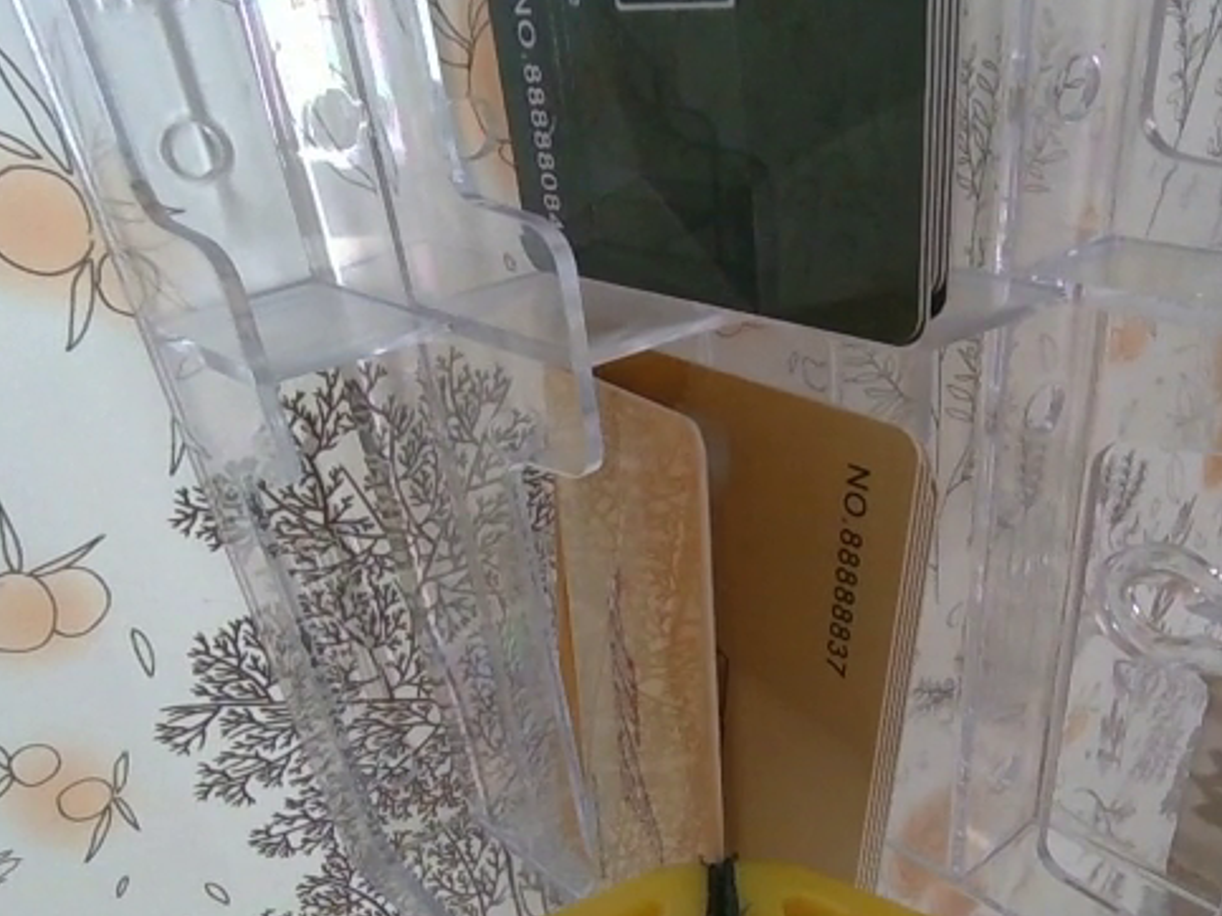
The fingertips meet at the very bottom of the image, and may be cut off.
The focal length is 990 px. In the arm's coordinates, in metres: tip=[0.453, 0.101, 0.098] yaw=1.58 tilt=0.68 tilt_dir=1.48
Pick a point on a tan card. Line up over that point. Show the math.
Tan card: at (646, 638)
Where the gripper would land: (372, 570)
Offset right in the picture ≈ 0.019 m
Offset up in the picture ≈ 0.003 m
Picture right, in the arm's axes = (cos(yaw), sin(yaw)) = (cos(1.58), sin(1.58)) = (-0.009, 1.000)
Picture up, in the arm's axes = (-sin(yaw), cos(yaw)) = (-1.000, -0.009)
Move = offset right · picture right + offset up · picture up = 0.019 · (-0.009, 1.000) + 0.003 · (-1.000, -0.009) = (-0.003, 0.019) m
Target = tip + move = (0.453, 0.101) + (-0.003, 0.019) = (0.450, 0.120) m
Distance to move = √((-0.003)² + 0.019²) = 0.019 m
Lined up before moving (within 0.02 m)? 0.019 < 0.02, so yes
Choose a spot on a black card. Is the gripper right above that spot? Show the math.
Black card: at (724, 132)
Where the gripper would land: (372, 570)
Offset right in the picture ≈ 0.021 m
Offset up in the picture ≈ 0.065 m
Picture right, in the arm's axes = (cos(yaw), sin(yaw)) = (cos(1.58), sin(1.58)) = (-0.009, 1.000)
Picture up, in the arm's axes = (-sin(yaw), cos(yaw)) = (-1.000, -0.009)
Move = offset right · picture right + offset up · picture up = 0.021 · (-0.009, 1.000) + 0.065 · (-1.000, -0.009) = (-0.065, 0.020) m
Target = tip + move = (0.453, 0.101) + (-0.065, 0.020) = (0.388, 0.121) m
Distance to move = √((-0.065)² + 0.020²) = 0.068 m
Lined up (within 0.02 m)? 0.068 ≥ 0.02, so no
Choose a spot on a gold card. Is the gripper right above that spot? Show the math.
Gold card: at (828, 661)
Where the gripper would land: (372, 570)
Offset right in the picture ≈ 0.028 m
Offset up in the picture ≈ 0.007 m, ignoring height (the point only appears below the landing spot because of the viewpoint)
Picture right, in the arm's axes = (cos(yaw), sin(yaw)) = (cos(1.58), sin(1.58)) = (-0.009, 1.000)
Picture up, in the arm's axes = (-sin(yaw), cos(yaw)) = (-1.000, -0.009)
Move = offset right · picture right + offset up · picture up = 0.028 · (-0.009, 1.000) + 0.007 · (-1.000, -0.009) = (-0.007, 0.028) m
Target = tip + move = (0.453, 0.101) + (-0.007, 0.028) = (0.446, 0.129) m
Distance to move = √((-0.007)² + 0.028²) = 0.029 m
Lined up (within 0.02 m)? 0.029 ≥ 0.02, so no
